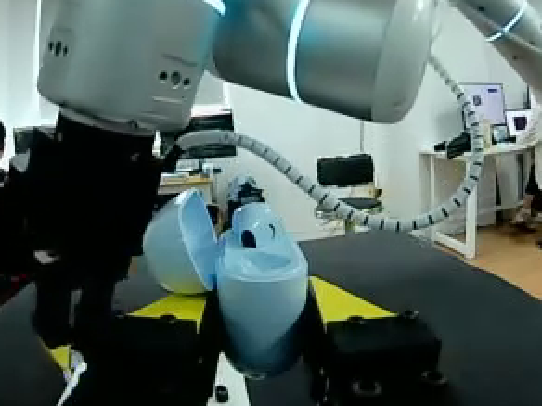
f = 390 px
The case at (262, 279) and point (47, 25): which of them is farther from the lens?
Probably point (47, 25).
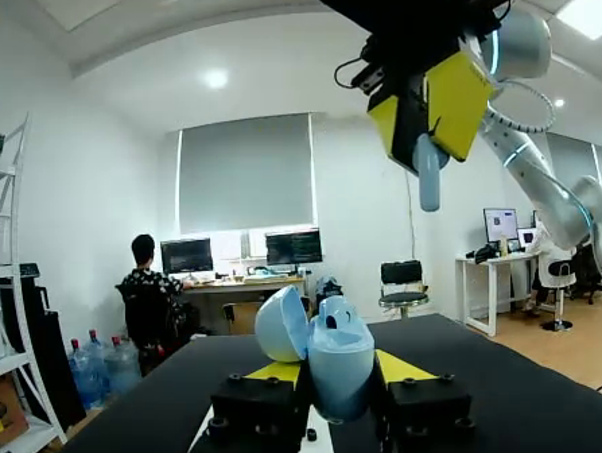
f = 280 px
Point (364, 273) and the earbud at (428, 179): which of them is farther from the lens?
Probably point (364, 273).
